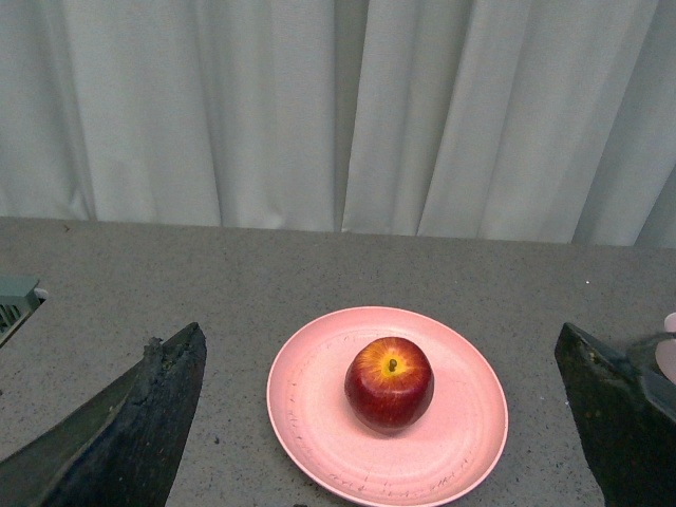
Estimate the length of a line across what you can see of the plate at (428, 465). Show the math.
Actual span ≈ 22.3 cm
Endpoints: (267, 406), (506, 406)
Span in the image = 506 - 267 = 239 px
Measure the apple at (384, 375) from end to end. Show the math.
Actual span ≈ 7.6 cm
Endpoints: (369, 344), (410, 425)
Span in the image = √((410 - 369)² + (425 - 344)²) = 91 px
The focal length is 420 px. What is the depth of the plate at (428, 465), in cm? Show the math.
Distance from the camera = focal length · actual span / span in the image = 420 · 22.3 / 239 = 39.2 cm
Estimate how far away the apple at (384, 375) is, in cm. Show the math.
Distance from the camera = focal length · actual span / span in the image = 420 · 7.6 / 91 = 35.1 cm
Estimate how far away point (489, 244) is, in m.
0.701
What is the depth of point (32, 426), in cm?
38.0
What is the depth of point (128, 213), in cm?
69.1
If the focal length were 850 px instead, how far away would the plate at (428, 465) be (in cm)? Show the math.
Distance from the camera = focal length · actual span / span in the image = 850 · 22.3 / 239 = 79.3 cm
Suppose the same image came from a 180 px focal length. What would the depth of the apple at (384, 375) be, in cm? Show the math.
Distance from the camera = focal length · actual span / span in the image = 180 · 7.6 / 91 = 15.0 cm
